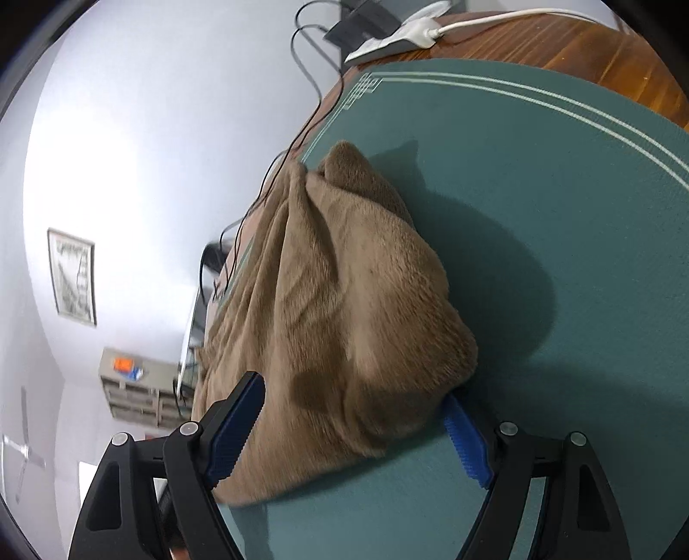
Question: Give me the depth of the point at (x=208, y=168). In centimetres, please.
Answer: 154 cm

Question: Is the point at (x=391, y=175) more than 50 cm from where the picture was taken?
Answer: no

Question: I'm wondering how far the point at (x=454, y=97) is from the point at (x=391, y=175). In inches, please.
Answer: 3 in

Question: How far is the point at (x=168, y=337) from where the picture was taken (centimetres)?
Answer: 256 cm

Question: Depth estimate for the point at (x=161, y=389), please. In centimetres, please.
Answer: 263 cm

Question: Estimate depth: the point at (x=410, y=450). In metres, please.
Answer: 0.11 m

